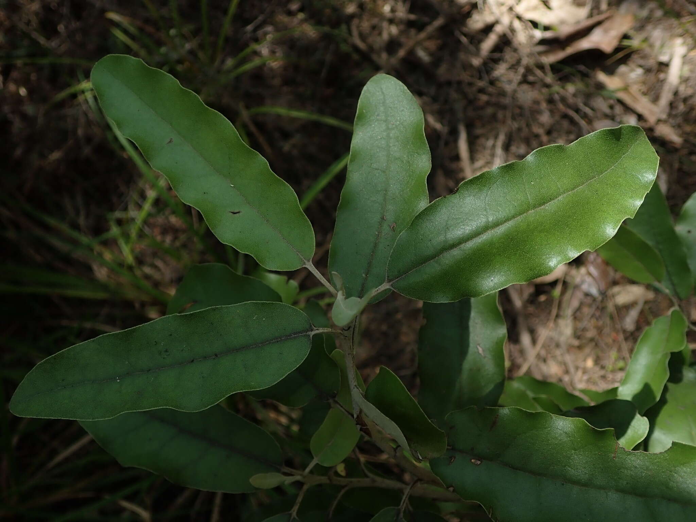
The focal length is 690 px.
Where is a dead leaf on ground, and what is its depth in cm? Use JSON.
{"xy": [596, 38], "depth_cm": 40.2}
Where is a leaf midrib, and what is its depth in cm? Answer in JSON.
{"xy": [176, 365], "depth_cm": 17.8}
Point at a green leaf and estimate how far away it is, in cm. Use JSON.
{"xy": [168, 363], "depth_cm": 17.8}
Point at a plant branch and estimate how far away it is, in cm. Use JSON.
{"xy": [386, 486], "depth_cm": 22.9}
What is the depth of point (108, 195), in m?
0.432
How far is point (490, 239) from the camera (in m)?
0.184
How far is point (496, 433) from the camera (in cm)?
19.4
